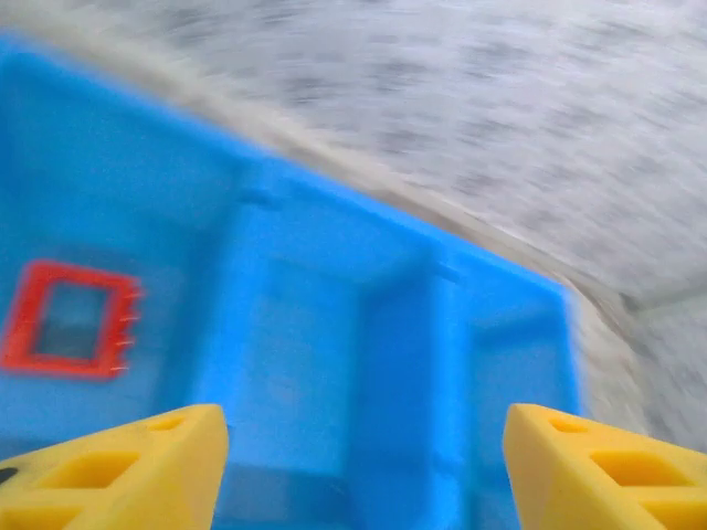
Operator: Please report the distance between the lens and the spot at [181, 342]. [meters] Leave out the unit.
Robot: 0.294
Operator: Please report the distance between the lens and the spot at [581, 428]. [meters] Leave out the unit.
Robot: 0.076
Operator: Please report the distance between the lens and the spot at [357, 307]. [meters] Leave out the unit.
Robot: 0.406
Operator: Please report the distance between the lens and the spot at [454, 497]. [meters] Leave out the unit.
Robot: 0.267
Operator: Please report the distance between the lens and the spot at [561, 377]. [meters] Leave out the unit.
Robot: 0.381
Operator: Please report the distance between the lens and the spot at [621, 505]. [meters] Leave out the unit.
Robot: 0.054
